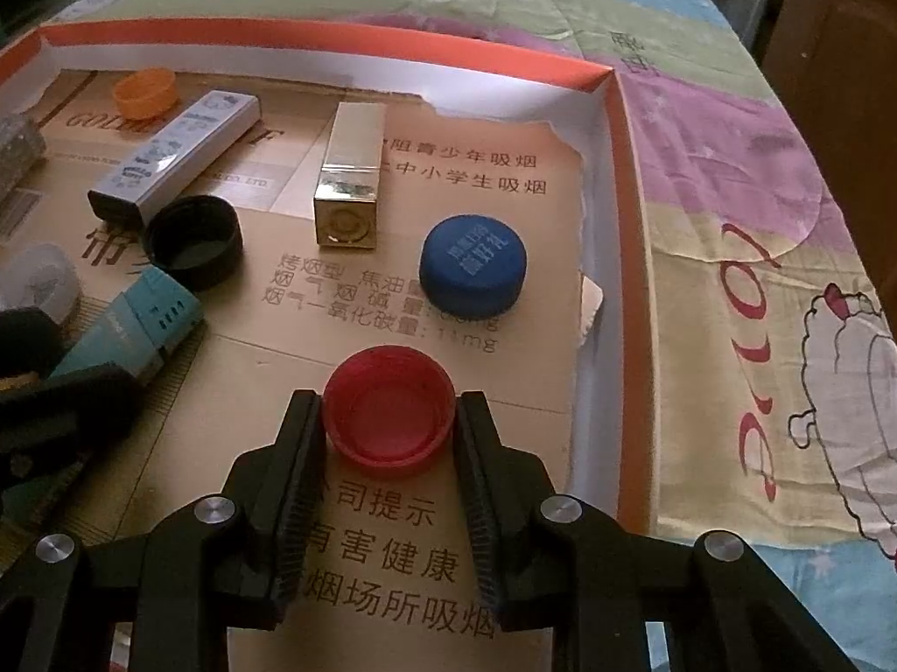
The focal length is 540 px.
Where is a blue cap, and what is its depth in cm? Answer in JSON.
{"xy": [473, 257], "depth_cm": 14.4}
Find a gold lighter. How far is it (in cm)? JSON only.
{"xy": [346, 194], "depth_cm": 15.2}
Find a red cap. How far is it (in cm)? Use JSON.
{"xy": [390, 400], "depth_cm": 12.4}
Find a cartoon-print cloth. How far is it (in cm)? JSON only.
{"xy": [788, 435], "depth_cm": 12.7}
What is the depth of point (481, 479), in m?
0.090
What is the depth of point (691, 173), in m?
0.207
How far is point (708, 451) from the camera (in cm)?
12.5
